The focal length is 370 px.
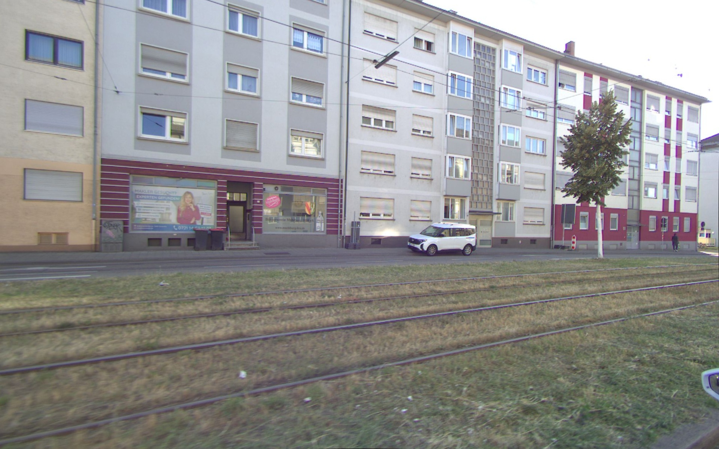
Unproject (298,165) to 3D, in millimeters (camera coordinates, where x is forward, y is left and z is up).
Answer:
(20909, 3630, 3355)

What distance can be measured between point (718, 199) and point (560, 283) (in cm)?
6366

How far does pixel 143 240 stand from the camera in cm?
1732

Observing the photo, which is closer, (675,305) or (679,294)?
(675,305)

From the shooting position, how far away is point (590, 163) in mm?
17514

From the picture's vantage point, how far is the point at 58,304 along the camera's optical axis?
21.5 ft

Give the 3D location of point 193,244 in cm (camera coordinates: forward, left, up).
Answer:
(1794, 822, -82)

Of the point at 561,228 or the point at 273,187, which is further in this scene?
the point at 561,228

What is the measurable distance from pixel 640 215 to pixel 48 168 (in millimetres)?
46184

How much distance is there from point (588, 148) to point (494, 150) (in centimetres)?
1007

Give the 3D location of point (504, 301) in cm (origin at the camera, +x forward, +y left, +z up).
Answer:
(745, -288, -143)

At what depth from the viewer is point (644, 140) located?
3690 centimetres

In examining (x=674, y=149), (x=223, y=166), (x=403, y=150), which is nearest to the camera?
(x=223, y=166)

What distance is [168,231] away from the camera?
58.6 feet

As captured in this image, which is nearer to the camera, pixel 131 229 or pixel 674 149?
pixel 131 229

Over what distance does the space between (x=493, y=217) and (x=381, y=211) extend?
32.2 feet

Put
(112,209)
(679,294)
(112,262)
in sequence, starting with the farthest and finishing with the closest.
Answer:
(112,209)
(112,262)
(679,294)

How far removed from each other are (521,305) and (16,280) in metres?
12.7

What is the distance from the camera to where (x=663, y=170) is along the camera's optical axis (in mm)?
38282

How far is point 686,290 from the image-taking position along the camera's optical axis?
29.9 feet

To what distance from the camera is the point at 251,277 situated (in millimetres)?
9839

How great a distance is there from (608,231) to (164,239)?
121 feet

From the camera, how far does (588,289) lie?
8962 millimetres
